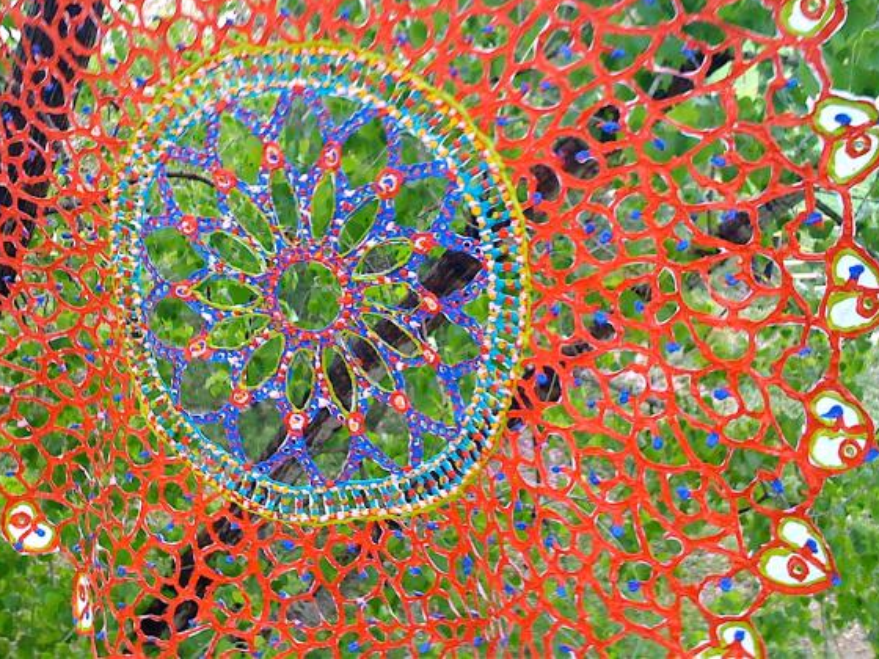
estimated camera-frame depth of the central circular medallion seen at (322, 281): 810 millimetres
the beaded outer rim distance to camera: 708 millimetres
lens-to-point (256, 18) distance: 714 millimetres
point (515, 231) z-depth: 694 millimetres
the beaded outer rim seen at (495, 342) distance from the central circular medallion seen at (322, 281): 139 millimetres
